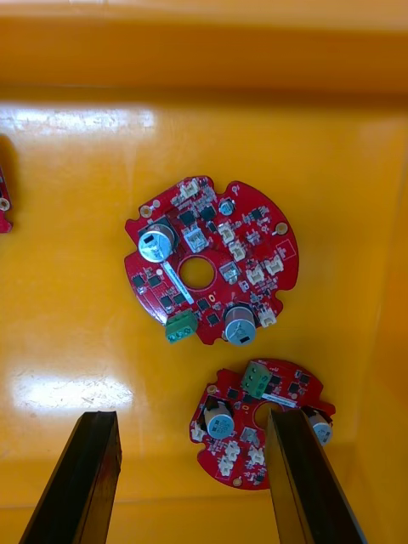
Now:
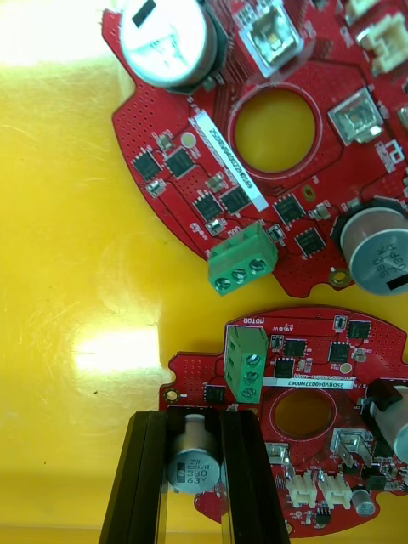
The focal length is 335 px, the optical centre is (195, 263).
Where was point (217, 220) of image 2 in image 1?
[170, 307]
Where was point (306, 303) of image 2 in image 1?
[212, 347]
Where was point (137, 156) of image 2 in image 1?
[134, 276]
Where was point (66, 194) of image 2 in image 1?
[95, 290]
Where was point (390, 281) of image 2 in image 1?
[241, 339]
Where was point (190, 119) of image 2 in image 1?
[161, 264]
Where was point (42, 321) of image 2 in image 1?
[67, 356]
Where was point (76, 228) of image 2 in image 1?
[97, 306]
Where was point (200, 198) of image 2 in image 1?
[162, 296]
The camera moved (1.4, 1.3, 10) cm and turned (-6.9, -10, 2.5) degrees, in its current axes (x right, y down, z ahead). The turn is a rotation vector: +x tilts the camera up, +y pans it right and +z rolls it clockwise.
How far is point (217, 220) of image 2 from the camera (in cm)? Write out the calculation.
Match in image 1: (170, 307)
Lens distortion: small
Corrected for the turn = (170, 307) rotated by (6.9, 10, -2.5) degrees = (230, 266)
Parallax in y = 266 − 220 = 46 px
Pixels from centre = 266 − 263 = 3 px
Depth = (focal length × move down − pixels from centre × move ahead) ÷ parallax = (335 × 1.3 − 3 × 10) ÷ 46 = (435.5 − 30) ÷ 46 = 405.5 ÷ 46 = 8.8 cm
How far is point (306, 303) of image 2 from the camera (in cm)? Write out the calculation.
Match in image 1: (212, 347)
Lens distortion: small
Corrected for the turn = (212, 347) rotated by (6.9, 10, -2.5) degrees = (274, 305)
Parallax in x = 274 − 306 = -32 px
Pixels from centre = 274 − 195 = 79 px
Depth = (focal length × move right − pixels from centre × move ahead) ÷ parallax = (335 × 1.4 − 79 × 10) ÷ (-32) = (469 − 790) ÷ (-32) = -321 ÷ (-32) = 10.0 cm
